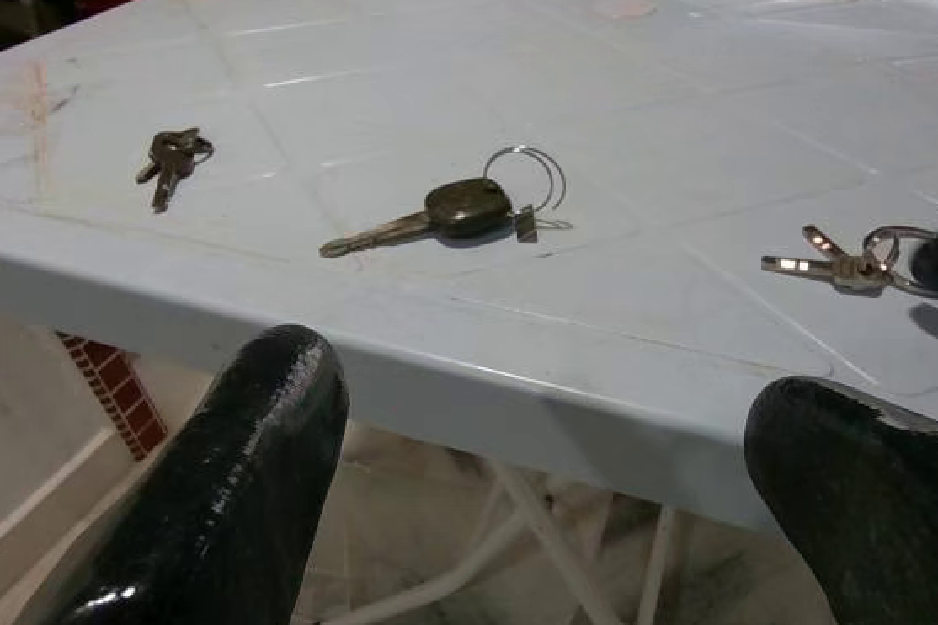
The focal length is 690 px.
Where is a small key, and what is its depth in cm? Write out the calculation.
Location: (462, 209)
Opposite edges: (341, 237), (508, 200)
Size in the image = sqrt((508 - 341)^2 + (237 - 200)^2) = 171 px
Actual size ≈ 6.9 cm
Depth = focal length * actual size / size in the image = 690 * 6.9 / 171 = 27.8 cm
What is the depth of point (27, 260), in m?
0.276
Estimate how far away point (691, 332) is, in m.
0.227
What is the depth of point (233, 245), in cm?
27.7
